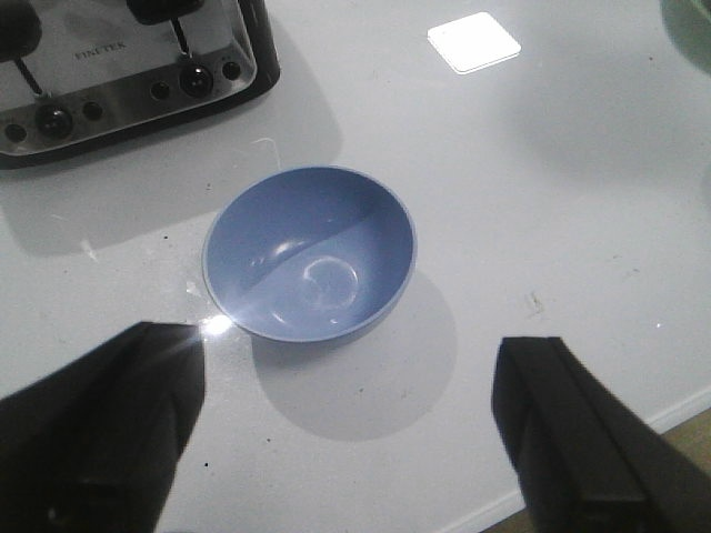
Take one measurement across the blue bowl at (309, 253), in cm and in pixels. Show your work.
True size ~ 13.2 cm
Edges: (202, 255), (416, 255)
Size in pixels = 416 - 202 = 214 px
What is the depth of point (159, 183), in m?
0.452
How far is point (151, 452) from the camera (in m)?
0.080
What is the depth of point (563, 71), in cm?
50.1
